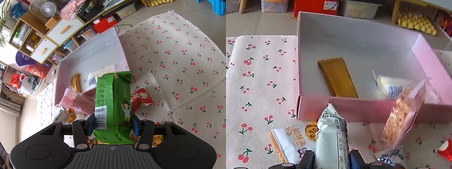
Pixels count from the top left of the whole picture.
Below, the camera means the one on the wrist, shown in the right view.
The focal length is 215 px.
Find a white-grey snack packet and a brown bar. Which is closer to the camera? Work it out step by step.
White-grey snack packet: at (332, 146), depth ~ 13.7 cm
Brown bar: at (337, 77), depth ~ 29.9 cm
Compare the depths: 13.7 < 29.9
Closer: white-grey snack packet
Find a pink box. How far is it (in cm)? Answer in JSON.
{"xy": [376, 108], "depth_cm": 25.2}
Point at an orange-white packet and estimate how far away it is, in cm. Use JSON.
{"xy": [290, 140], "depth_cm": 21.9}
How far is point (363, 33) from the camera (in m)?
0.384
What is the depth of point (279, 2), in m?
0.975
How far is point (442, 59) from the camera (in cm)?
43.6
